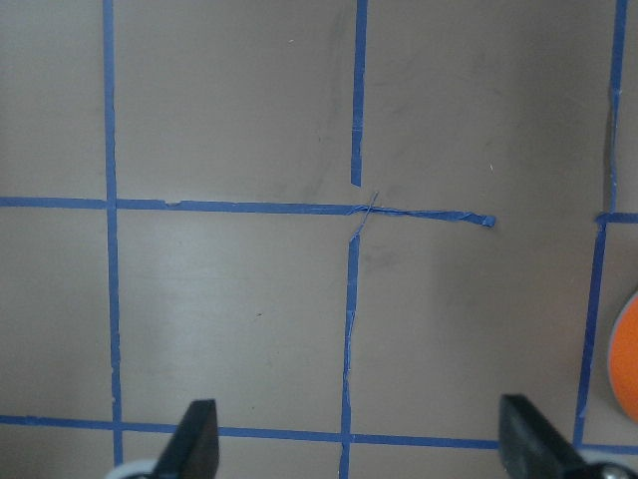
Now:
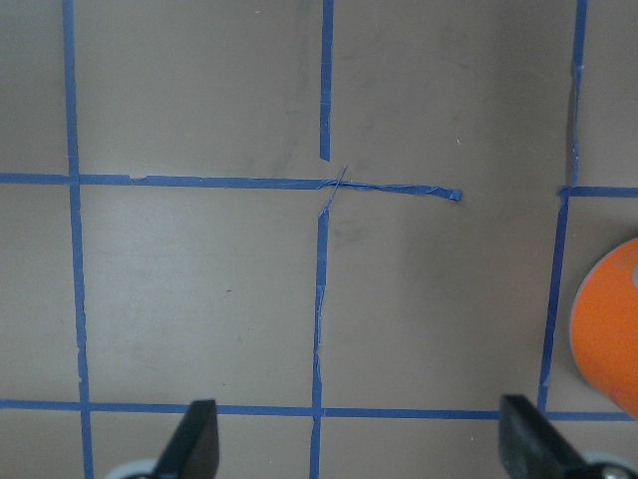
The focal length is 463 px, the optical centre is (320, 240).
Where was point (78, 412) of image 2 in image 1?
[110, 431]
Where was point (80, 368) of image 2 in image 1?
[113, 388]
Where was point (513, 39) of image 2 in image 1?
[548, 64]
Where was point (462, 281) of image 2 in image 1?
[495, 308]
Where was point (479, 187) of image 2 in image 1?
[513, 212]
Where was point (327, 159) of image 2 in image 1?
[358, 184]
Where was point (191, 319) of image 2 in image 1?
[222, 342]
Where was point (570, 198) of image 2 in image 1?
[608, 224]
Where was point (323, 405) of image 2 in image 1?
[352, 431]
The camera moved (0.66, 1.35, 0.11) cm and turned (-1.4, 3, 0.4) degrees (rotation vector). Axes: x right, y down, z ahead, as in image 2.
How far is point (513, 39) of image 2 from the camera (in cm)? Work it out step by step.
Match in image 1: (548, 64)
Lens distortion: small
Corrected for the turn = (548, 64) rotated by (1.4, -3, -0.4) degrees = (519, 54)
Disparity in y = 54 − 39 = 15 px
Pixels from centre = 54 − 240 = -186 px
Depth = (focal length × move down − pixels from centre × move ahead) / disparity = (463 × 1.35 − (-186) × 0.11) / 15 = (625.05 − (-20.46)) / 15 = 645.51 / 15 = 43.0 cm
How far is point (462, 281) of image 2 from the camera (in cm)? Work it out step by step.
Match in image 1: (495, 308)
Lens distortion: small
Corrected for the turn = (495, 308) rotated by (1.4, -3, -0.4) degrees = (468, 294)
Disparity in y = 294 − 281 = 13 px
Pixels from centre = 294 − 240 = 54 px
Depth = (focal length × move down − pixels from centre × move ahead) / disparity = (463 × 1.35 − 54 × 0.11) / 13 = (625.05 − 5.94) / 13 = 619.11 / 13 = 47.6 cm
